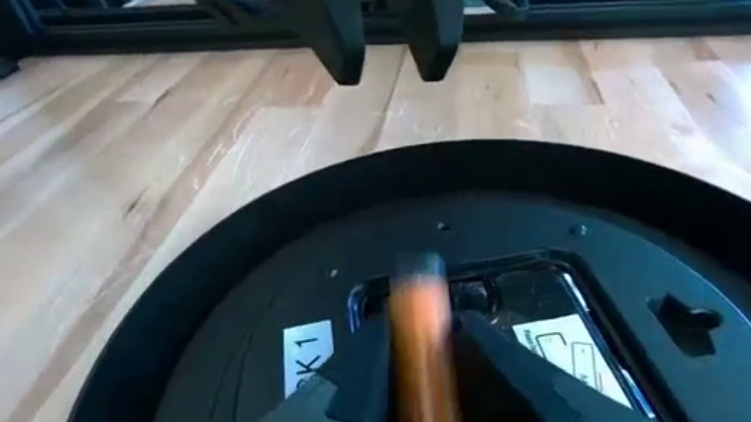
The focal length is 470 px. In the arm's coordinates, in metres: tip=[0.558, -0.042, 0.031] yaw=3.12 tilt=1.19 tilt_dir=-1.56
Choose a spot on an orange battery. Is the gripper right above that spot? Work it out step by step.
Orange battery: pixel (421, 362)
Where the gripper would land: (433, 337)
Offset right in the picture: about -0.004 m
Offset up in the picture: about -0.012 m
Picture right, in the arm's axes = (cos(yaw), sin(yaw)) = (cos(3.12), sin(3.12)) = (-1.000, 0.022)
Picture up, in the arm's axes = (-sin(yaw), cos(yaw)) = (-0.022, -1.000)
Move = offset right * picture right + offset up * picture up = -0.004 * (-1.000, 0.022) + (-0.012) * (-0.022, -1.000) = (0.004, 0.012) m
Goal = tip + move = (0.558, -0.042) + (0.004, 0.012) = (0.562, -0.030) m
Distance to move = sqrt(0.004^2 + 0.012^2) = 0.013 m
Lined up (within 0.02 m)? 0.013 < 0.02, so yes
